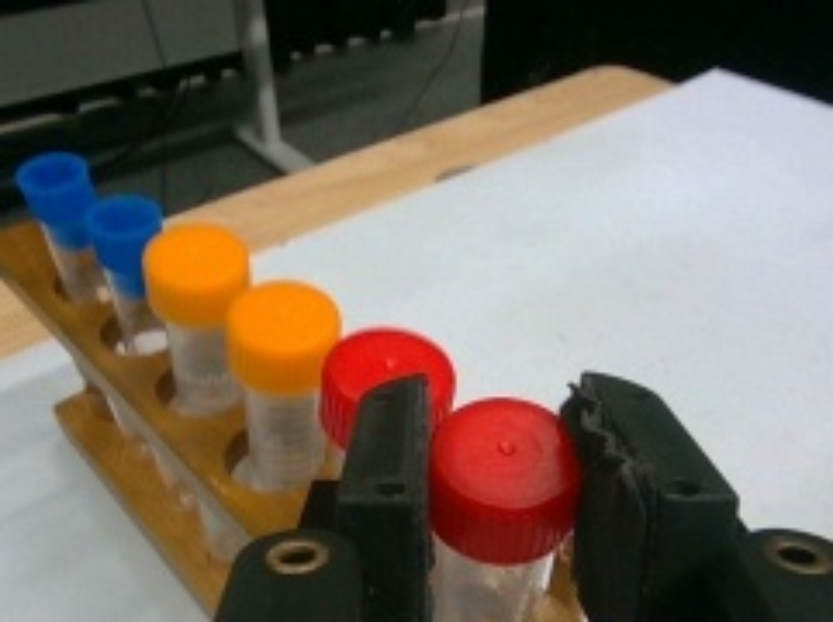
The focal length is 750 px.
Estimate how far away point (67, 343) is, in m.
0.203
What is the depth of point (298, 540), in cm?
7.1
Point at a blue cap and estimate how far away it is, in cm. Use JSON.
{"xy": [122, 219], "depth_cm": 17.2}
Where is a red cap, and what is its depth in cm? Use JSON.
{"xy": [506, 464], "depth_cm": 8.7}
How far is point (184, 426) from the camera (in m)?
0.173
